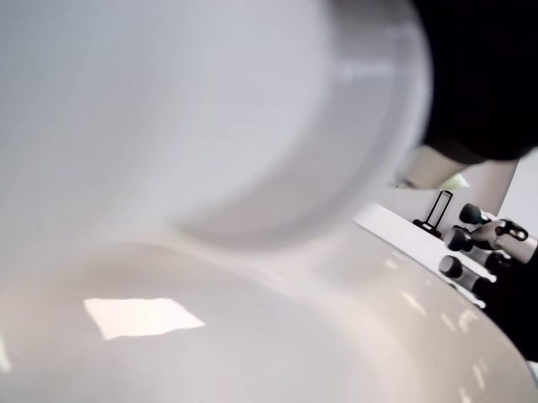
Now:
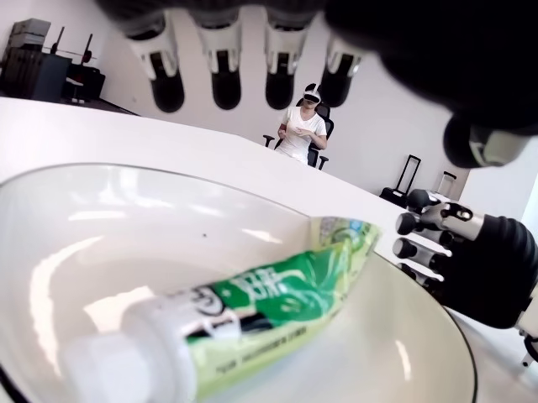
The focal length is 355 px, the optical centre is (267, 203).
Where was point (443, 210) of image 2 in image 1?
[498, 227]
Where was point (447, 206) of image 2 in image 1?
[503, 224]
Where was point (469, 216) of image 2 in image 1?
[524, 236]
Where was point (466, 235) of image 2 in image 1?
[519, 257]
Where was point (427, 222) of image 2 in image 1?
[479, 240]
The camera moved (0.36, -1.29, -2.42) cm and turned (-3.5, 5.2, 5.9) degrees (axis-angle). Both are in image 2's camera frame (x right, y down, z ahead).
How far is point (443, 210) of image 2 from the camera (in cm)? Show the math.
Same point in image 1: (498, 227)
Lens distortion: too large to triangulate
Depth ≈ 18.7 cm
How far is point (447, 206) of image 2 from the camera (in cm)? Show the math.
Same point in image 1: (503, 224)
Lens distortion: too large to triangulate
Depth ≈ 18.7 cm
